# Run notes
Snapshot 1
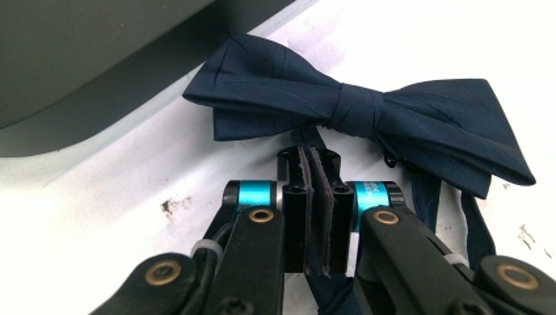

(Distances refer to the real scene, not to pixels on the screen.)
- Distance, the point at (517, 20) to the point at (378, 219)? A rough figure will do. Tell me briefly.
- About 13 centimetres apart.
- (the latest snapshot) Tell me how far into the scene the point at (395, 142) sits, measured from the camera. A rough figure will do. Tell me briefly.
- 10 centimetres or so.
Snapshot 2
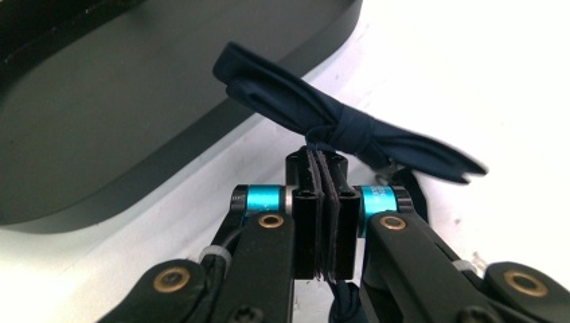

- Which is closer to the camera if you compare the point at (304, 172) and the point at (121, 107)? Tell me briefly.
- The point at (304, 172), it seems.
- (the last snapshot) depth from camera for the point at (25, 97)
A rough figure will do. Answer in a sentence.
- The depth is 19 centimetres.
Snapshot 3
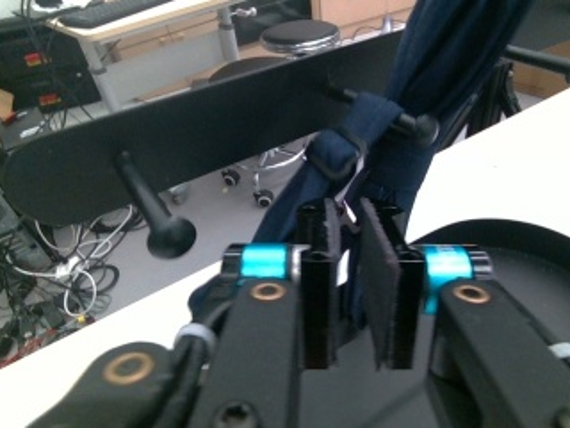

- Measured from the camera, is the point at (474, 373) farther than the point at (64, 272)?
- no
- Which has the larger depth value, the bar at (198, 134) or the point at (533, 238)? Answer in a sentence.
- I'd go with the point at (533, 238).
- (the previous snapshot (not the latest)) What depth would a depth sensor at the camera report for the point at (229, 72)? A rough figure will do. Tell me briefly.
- Somewhere near 11 centimetres.
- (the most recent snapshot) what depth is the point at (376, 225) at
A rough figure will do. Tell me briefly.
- Somewhere near 9 centimetres.
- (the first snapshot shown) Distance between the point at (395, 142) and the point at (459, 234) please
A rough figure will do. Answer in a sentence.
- It comes to 5 centimetres.
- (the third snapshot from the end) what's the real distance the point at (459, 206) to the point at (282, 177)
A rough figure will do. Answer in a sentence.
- They're about 8 centimetres apart.
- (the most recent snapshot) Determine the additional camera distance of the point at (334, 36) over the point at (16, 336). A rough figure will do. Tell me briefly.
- 29 centimetres, approximately.
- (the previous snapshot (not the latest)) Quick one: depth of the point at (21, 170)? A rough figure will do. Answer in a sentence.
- It's 17 centimetres away.
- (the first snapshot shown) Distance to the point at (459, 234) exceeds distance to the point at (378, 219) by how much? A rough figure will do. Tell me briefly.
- Around 4 centimetres deeper.
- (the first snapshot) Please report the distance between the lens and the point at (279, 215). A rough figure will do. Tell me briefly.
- Somewhere near 7 centimetres.
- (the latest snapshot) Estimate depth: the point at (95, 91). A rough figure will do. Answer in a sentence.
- The point at (95, 91) sits about 234 centimetres away.
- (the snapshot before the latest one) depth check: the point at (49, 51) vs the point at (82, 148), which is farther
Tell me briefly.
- The point at (49, 51).
